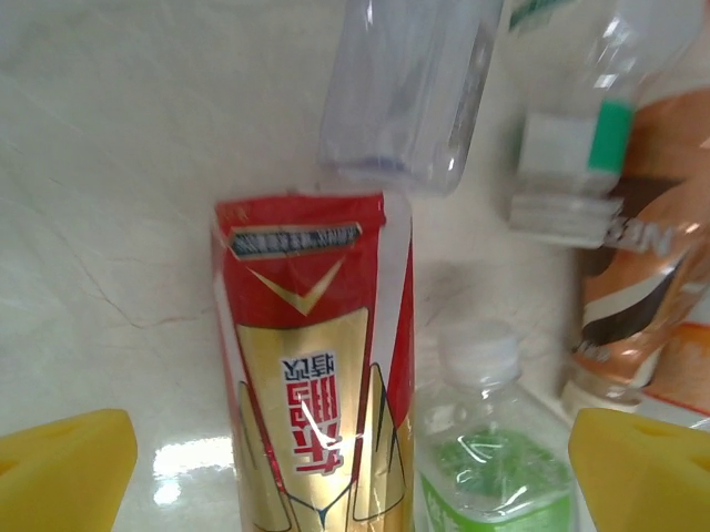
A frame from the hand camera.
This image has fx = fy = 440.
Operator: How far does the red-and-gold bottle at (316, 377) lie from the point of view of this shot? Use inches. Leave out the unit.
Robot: 4.8
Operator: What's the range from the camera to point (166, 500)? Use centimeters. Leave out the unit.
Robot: 18.0
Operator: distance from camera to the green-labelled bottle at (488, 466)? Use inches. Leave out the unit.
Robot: 7.0
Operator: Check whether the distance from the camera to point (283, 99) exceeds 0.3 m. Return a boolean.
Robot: False
